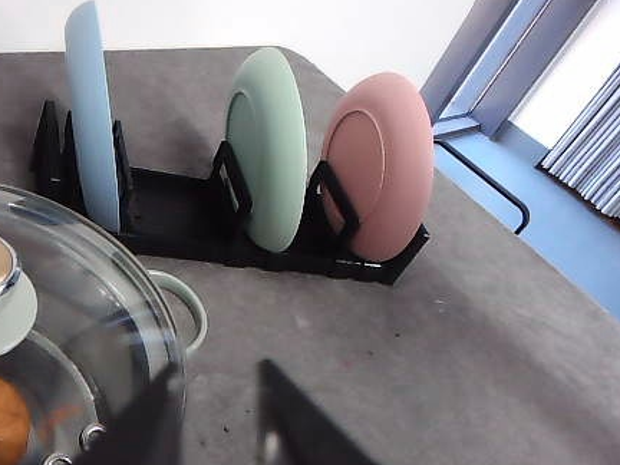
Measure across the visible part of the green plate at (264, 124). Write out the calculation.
Physical size ≈ 19.0 cm
Edge pixels: (255, 52), (280, 250)
Apparent size = √((280 − 255)² + (250 − 52)²) = 200 px
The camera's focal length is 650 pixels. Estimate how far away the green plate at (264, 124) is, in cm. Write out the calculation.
Distance = focal length × physical size ÷ apparent size = 650 × 19.0 ÷ 200 = 61.8 cm
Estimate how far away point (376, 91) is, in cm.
65.3
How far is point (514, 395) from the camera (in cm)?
67.8
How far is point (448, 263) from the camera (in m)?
0.83
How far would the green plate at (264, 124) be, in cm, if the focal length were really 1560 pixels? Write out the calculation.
Distance = focal length × physical size ÷ apparent size = 1560 × 19.0 ÷ 200 = 148.2 cm
